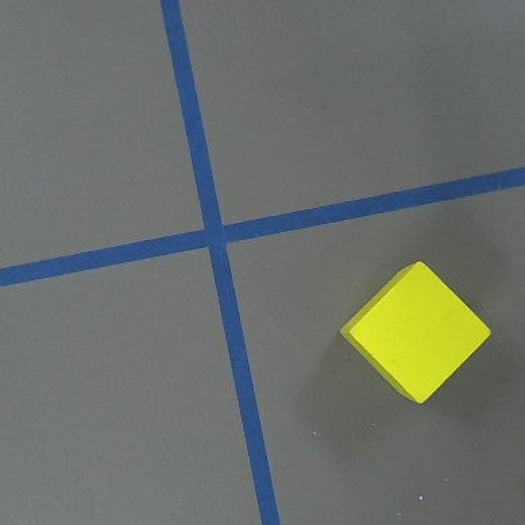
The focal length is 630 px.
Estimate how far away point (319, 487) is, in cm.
34.8
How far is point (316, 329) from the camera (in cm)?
34.7
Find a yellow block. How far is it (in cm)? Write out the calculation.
Pixel: (415, 331)
Edge pixels: (377, 293), (454, 370)
Size in the image = sqrt((454 - 377)^2 + (370 - 293)^2) = 109 px
Physical size ≈ 5.2 cm
Depth = focal length * physical size / size in the image = 630 * 5.2 / 109 = 30.1 cm
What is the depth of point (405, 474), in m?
0.35
